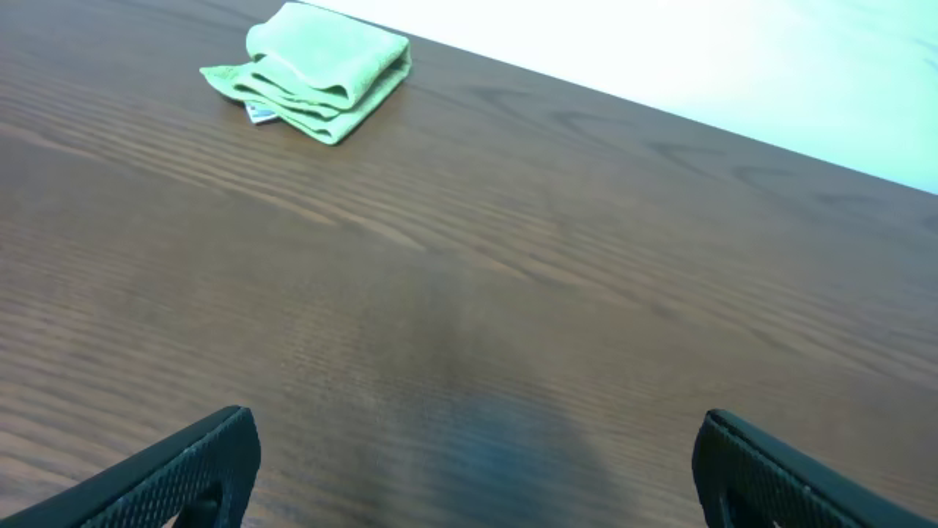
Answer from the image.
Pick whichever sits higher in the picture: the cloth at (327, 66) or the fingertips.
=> In the picture, the cloth at (327, 66) appears higher than the fingertips.
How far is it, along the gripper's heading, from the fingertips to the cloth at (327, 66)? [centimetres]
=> 35.4 cm or so.
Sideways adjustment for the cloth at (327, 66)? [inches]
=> It's 4.7 in to the left.
